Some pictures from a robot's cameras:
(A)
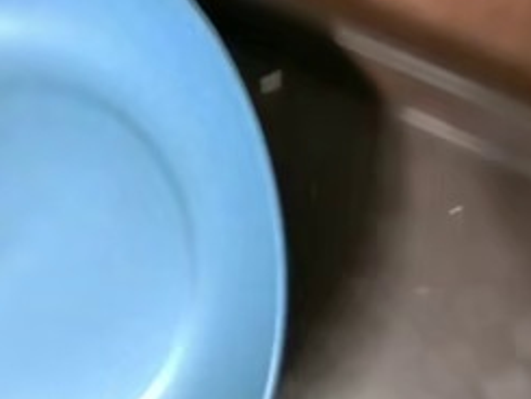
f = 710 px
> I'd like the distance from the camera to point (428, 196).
19.5 cm
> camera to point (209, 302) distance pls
20.6 cm
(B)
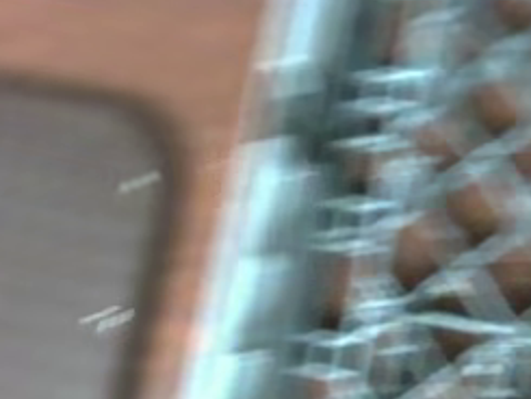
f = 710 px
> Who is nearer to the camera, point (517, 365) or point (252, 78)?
point (517, 365)
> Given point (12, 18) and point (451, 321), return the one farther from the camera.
point (12, 18)
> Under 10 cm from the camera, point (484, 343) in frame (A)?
no
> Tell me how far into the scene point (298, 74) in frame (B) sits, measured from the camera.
28.1 cm
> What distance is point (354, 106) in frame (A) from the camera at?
20.3 cm
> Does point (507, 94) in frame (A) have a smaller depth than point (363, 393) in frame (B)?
yes
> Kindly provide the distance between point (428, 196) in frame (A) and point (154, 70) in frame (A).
8.3 cm
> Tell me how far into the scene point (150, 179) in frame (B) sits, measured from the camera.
39.0 cm
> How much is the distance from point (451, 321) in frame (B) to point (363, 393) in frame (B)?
5.4 cm
